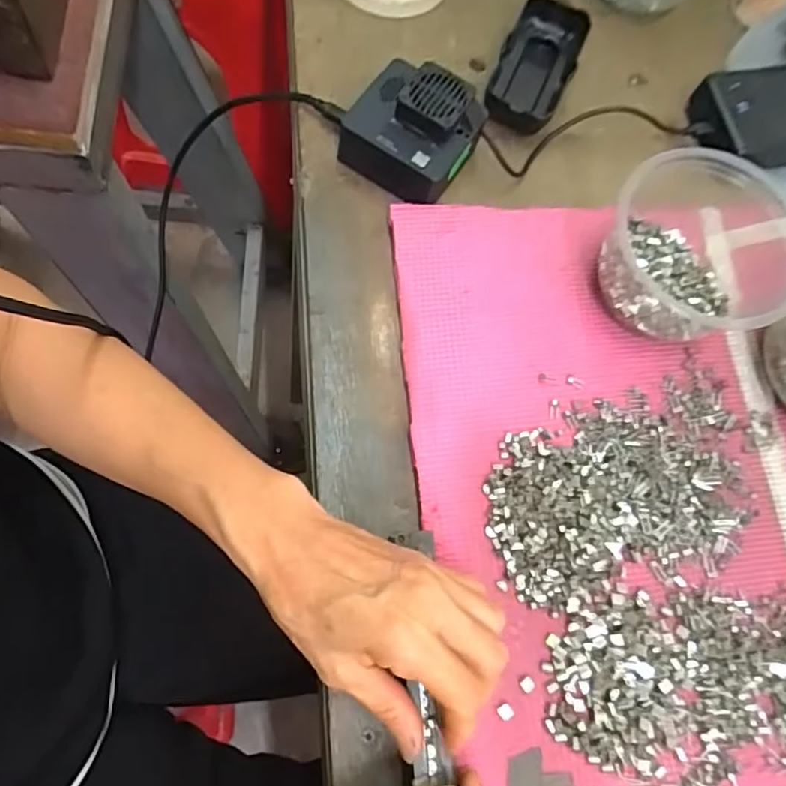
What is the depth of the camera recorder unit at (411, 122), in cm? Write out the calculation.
Opposite edges: (450, 70), (377, 186)
Real size ≈ 9.3 cm
Size in pixels = √((450 − 377)² + (186 − 70)²) = 137 px
Focal length ≈ 570 px
Distance = focal length × real size ÷ size in pixels = 570 × 9.3 ÷ 137 = 38.7 cm
